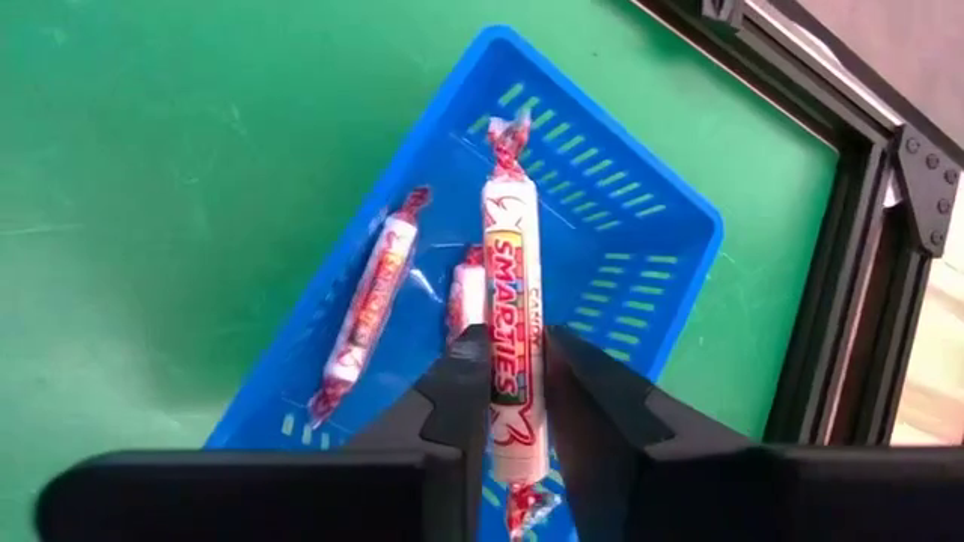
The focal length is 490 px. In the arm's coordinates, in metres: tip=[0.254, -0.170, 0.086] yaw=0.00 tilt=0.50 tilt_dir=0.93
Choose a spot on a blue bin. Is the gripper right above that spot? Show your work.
Blue bin: pixel (633, 226)
Going straight down, the gripper lands at: (431, 323)
Error right in the picture: about 0.082 m
Error up in the picture: about 0.041 m
Picture right, in the arm's axes = (cos(yaw), sin(yaw)) = (cos(0.00), sin(0.00)) = (1.000, 0.000)
Picture up, in the arm's axes = (-sin(yaw), cos(yaw)) = (0.000, 1.000)
Move = error right * picture right + error up * picture up = 0.082 * (1.000, 0.000) + 0.041 * (0.000, 1.000) = (0.082, 0.041) m
Goal = tip + move = (0.254, -0.170) + (0.082, 0.041) = (0.336, -0.129) m
Distance to move = sqrt(0.082^2 + 0.041^2) = 0.092 m
Lined up (within 0.02 m)? 0.092 >= 0.02, so no
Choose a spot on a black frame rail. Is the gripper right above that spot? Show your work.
Black frame rail: pixel (844, 301)
Going straight down, the gripper lands at: (431, 323)
Error right in the picture: about 0.255 m
Error up in the picture: about 0.007 m
Picture right, in the arm's axes = (cos(yaw), sin(yaw)) = (cos(0.00), sin(0.00)) = (1.000, 0.000)
Picture up, in the arm's axes = (-sin(yaw), cos(yaw)) = (0.000, 1.000)
Move = error right * picture right + error up * picture up = 0.255 * (1.000, 0.000) + 0.007 * (0.000, 1.000) = (0.255, 0.007) m
Goal = tip + move = (0.254, -0.170) + (0.255, 0.007) = (0.509, -0.163) m
Distance to move = sqrt(0.255^2 + 0.007^2) = 0.255 m
Lined up (within 0.02 m)? 0.255 >= 0.02, so no
